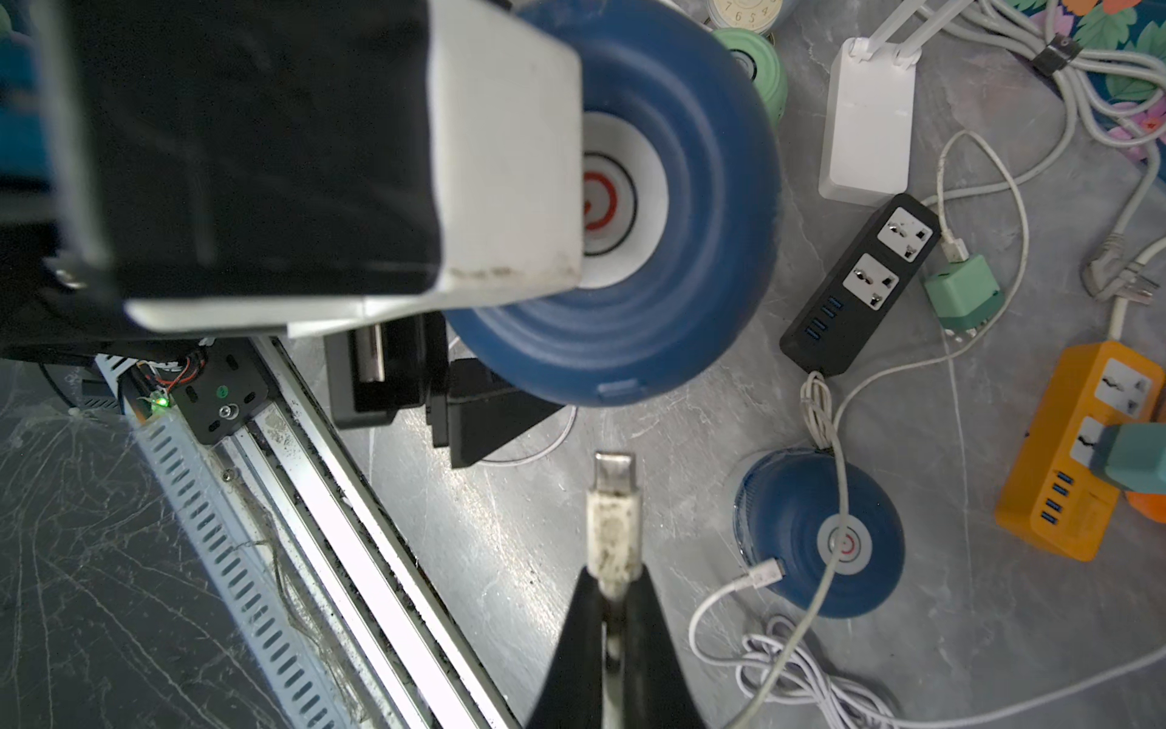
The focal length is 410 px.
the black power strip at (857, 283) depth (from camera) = 33.1 centimeters
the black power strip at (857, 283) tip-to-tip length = 16.3 centimeters
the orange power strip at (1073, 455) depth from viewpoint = 30.7 centimeters
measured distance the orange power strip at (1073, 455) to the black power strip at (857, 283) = 19.6 centimeters
